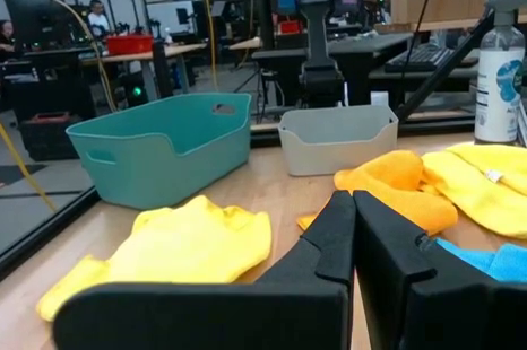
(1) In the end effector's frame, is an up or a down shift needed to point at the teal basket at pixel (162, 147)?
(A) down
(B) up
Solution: (A)
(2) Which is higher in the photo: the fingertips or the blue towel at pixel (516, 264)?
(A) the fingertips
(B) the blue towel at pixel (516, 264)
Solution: (A)
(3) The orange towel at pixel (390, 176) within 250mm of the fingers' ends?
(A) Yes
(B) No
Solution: (B)
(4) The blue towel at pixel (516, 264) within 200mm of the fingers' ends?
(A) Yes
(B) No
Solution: (B)
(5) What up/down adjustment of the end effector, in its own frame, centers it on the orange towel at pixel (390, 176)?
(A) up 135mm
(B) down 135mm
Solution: (B)
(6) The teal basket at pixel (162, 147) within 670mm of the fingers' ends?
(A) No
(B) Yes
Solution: (B)
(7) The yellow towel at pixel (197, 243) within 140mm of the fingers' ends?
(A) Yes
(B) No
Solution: (B)
